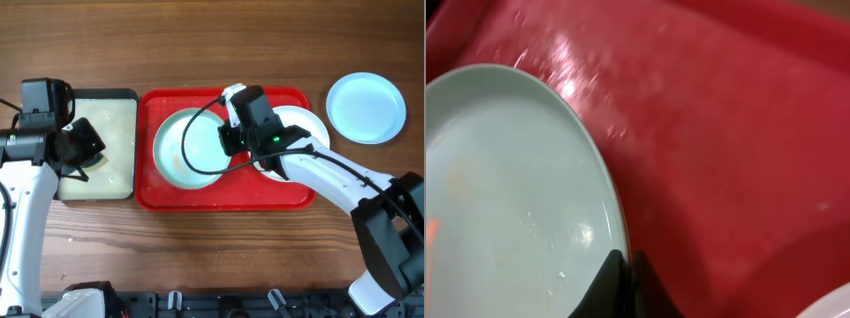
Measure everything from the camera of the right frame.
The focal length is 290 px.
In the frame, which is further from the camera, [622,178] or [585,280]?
[622,178]

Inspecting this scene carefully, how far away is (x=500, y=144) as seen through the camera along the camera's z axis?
0.142 metres

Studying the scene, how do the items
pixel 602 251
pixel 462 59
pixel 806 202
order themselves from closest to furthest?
pixel 602 251, pixel 806 202, pixel 462 59

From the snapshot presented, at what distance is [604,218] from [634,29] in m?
0.116

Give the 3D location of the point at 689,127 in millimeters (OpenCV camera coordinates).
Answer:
(27, -17, 155)

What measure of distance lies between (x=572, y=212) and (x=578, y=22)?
12.3 centimetres

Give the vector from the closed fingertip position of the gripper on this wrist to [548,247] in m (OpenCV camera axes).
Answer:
(-0.037, 0.006, 0.033)

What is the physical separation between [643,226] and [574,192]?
0.145 feet

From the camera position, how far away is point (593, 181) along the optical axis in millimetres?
121

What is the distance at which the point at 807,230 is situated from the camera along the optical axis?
13.6 cm

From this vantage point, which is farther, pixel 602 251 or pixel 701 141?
pixel 701 141

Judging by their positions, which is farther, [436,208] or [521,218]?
[436,208]

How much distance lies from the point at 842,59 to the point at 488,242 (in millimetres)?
198

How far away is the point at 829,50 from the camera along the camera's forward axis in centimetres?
14.3

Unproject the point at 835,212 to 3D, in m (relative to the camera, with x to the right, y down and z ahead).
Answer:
(0.091, 0.025, 0.135)

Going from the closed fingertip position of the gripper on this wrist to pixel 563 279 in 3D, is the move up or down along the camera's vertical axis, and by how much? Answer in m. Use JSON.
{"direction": "down", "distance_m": 0.018}

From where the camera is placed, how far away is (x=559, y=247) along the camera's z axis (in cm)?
12.6

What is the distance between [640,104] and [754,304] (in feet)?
0.378

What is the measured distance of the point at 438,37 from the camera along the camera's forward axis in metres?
0.186

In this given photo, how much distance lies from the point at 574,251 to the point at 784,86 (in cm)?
13.2

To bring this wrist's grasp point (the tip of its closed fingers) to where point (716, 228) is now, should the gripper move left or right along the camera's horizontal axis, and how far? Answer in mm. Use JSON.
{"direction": "right", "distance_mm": 42}

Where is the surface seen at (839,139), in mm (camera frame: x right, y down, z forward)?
(97, -10, 141)

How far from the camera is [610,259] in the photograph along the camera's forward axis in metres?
0.083

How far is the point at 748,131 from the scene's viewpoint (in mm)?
149

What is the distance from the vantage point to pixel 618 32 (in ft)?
0.567

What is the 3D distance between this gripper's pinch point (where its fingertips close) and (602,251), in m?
0.026

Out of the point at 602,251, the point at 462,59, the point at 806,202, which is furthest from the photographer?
the point at 462,59
